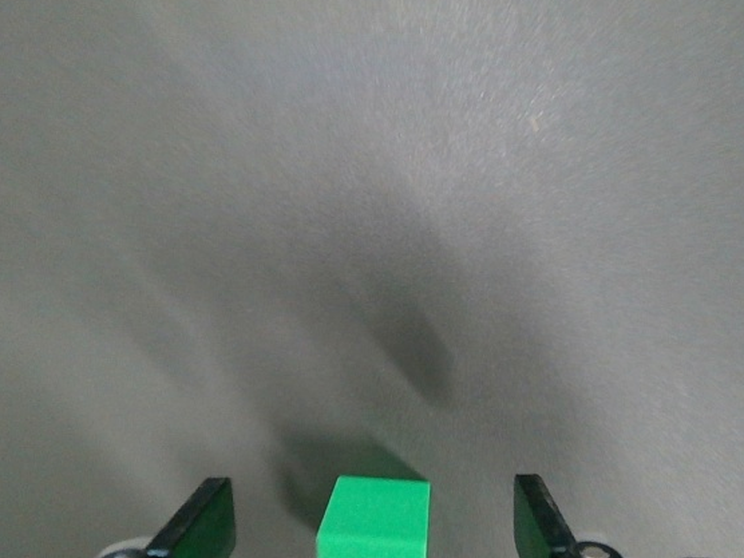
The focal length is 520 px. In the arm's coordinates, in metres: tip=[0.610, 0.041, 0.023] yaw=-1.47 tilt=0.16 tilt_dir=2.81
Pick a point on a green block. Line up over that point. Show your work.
Green block: at (372, 535)
Going straight down, the gripper lands at: (375, 513)
Gap right in the picture ≈ 0.001 m
Gap up in the picture ≈ -0.003 m
Picture right, in the arm's axes = (cos(yaw), sin(yaw)) = (cos(-1.47), sin(-1.47)) = (0.101, -0.995)
Picture up, in the arm's axes = (-sin(yaw), cos(yaw)) = (0.995, 0.101)
Move = gap right × picture right + gap up × picture up = 0.001 × (0.101, -0.995) + (-0.003) × (0.995, 0.101) = (-0.003, -0.001) m
Goal = tip + move = (0.610, 0.041) + (-0.003, -0.001) = (0.607, 0.040) m
Distance to move = √((-0.003)² + (-0.001)²) = 0.003 m
Lined up to begin with (within 0.02 m)? 0.003 < 0.02, so yes
